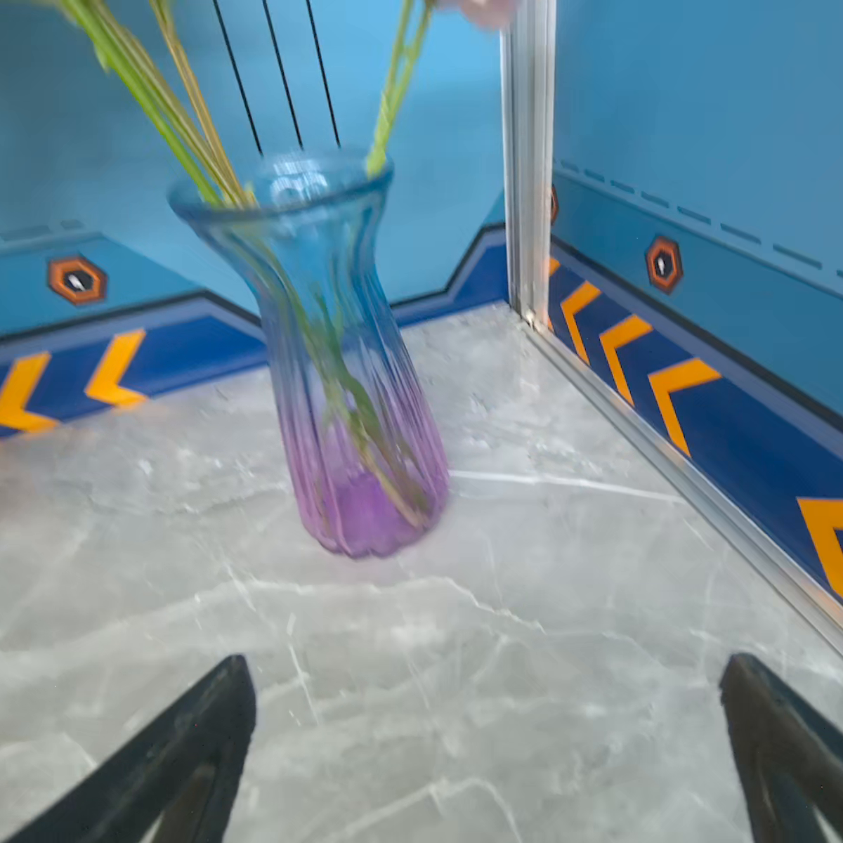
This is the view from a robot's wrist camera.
Along the gripper's pointing direction, the blue-to-purple ribbed vase @ 340,350 lies ahead of the fingertips by 7.1 inches.
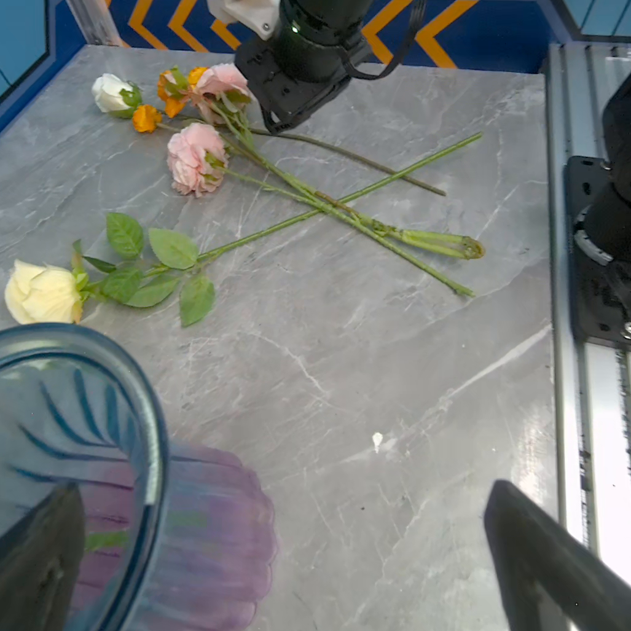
Along the gripper's pointing direction, the blue vase @ 151,419 lies ahead of the fingertips by 1.0 inches.
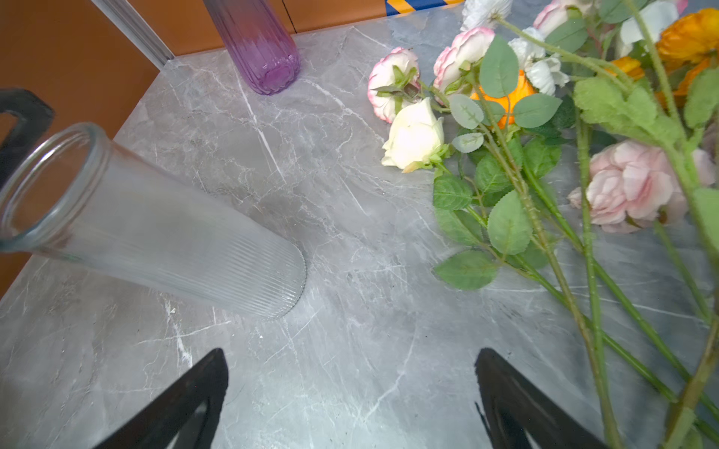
Along the gripper's pointing direction, the purple-and-blue vase lies ahead of the fingertips by 15.7 inches.
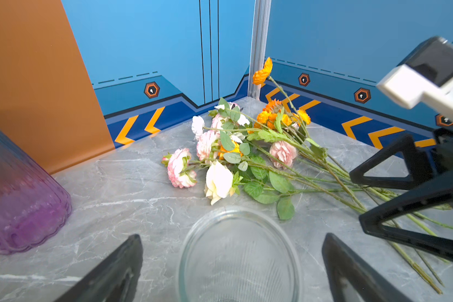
Along the gripper's pointing direction, the purple-and-blue vase @ 13,194 lies ahead of the fingertips by 5.4 inches.
